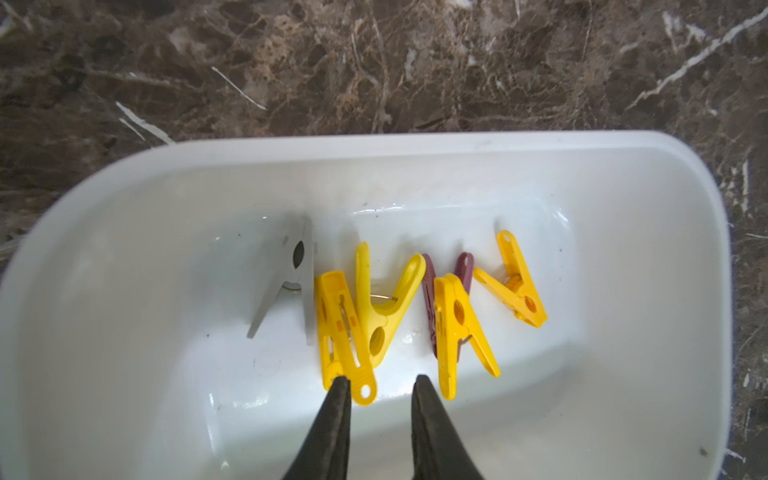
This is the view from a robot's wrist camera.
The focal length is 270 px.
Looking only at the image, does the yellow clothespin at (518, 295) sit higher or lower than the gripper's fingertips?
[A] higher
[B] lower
A
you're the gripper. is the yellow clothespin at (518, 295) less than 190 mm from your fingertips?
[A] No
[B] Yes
B
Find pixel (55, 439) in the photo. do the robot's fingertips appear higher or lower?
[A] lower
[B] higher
B
